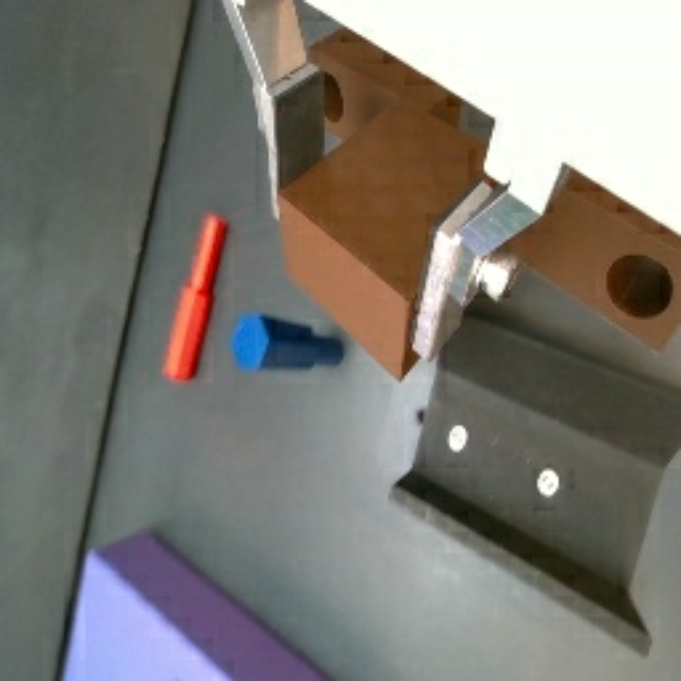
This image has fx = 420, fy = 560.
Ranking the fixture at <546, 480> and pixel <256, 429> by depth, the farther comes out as pixel <256, 429>.
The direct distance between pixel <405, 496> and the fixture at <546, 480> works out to 0.078 metres.
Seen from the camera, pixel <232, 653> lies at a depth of 0.275 metres.
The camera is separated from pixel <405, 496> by 0.222 metres.
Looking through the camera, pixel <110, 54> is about 0.340 metres away.
